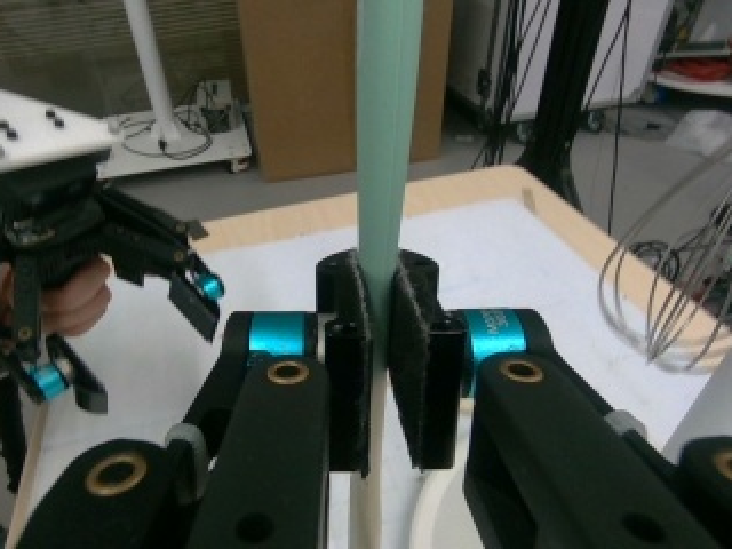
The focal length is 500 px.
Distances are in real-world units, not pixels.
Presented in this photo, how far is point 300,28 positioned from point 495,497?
179.3 centimetres

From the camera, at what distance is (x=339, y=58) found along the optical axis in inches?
67.98

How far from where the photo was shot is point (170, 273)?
0.272 meters

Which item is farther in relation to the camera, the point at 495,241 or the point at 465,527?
the point at 495,241

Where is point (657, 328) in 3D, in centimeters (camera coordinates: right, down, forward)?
(24.7, 4.6, 44.6)

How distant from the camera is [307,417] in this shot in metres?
0.060

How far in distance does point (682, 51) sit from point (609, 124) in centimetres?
49.6

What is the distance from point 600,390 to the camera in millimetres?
392

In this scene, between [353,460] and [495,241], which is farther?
[495,241]

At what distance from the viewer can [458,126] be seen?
231.1 cm

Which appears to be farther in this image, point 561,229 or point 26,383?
point 561,229

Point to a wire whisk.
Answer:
[691, 275]

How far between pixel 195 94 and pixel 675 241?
1.988 metres

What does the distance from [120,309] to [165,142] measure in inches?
69.71

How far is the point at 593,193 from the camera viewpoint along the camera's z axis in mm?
1922

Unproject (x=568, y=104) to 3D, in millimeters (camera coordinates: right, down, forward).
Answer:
(517, -439, 1323)

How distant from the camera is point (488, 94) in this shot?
2092mm

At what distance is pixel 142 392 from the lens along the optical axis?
15.22 inches

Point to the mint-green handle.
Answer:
(383, 149)
